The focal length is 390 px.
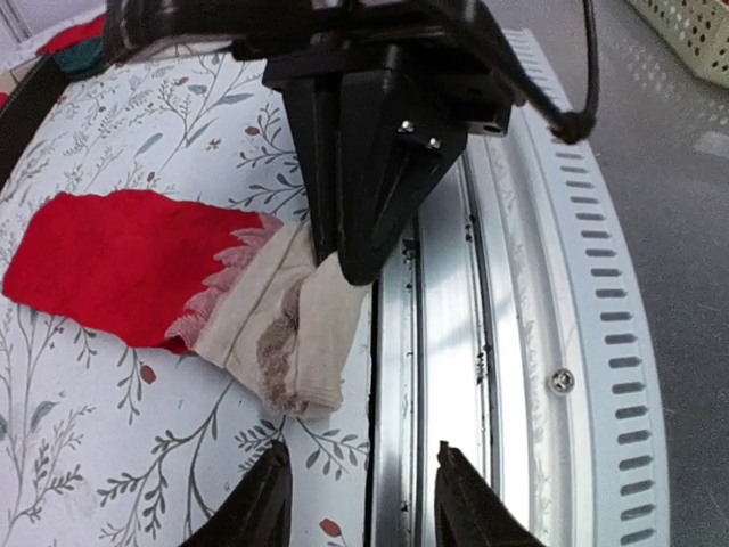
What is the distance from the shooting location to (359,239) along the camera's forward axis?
142mm

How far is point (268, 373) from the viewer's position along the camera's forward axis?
134mm

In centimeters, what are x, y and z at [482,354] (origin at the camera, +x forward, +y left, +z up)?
(15.1, -5.0, -3.5)

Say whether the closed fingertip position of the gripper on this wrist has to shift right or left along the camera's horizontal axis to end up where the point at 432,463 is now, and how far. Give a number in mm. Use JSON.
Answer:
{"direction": "right", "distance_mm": 27}

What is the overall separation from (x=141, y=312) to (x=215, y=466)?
0.073 meters

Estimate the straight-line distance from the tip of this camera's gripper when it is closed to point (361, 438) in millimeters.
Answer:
47

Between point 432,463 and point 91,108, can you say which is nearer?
point 432,463

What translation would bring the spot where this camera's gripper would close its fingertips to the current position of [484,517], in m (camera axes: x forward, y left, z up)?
(-0.034, -0.023, 0.006)

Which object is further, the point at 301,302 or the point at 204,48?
the point at 301,302

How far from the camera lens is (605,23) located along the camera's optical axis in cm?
28.4

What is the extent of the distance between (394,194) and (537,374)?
3.69 inches

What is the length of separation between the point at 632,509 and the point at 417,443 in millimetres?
98

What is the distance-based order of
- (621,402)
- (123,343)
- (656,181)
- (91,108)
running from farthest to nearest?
(91,108) → (656,181) → (123,343) → (621,402)

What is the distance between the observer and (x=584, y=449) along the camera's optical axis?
0.125 meters

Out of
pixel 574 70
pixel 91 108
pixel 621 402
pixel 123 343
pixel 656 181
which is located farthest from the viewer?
pixel 91 108

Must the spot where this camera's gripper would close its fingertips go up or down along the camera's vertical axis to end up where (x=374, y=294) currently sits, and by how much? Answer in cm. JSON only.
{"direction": "up", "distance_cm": 4.0}

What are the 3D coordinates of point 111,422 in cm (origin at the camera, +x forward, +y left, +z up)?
(14.4, 11.5, -7.1)

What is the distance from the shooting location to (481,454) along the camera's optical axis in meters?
0.132

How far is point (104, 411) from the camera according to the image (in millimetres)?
146

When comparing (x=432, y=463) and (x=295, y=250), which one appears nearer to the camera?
(x=432, y=463)

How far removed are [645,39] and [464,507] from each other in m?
0.438

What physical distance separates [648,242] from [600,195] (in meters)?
0.037

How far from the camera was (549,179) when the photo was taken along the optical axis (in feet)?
0.620

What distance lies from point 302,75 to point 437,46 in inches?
2.06

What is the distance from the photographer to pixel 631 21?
0.957ft

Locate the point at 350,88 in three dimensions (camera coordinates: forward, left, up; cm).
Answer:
(11.9, 0.3, 5.9)

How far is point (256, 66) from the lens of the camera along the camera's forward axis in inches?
10.31
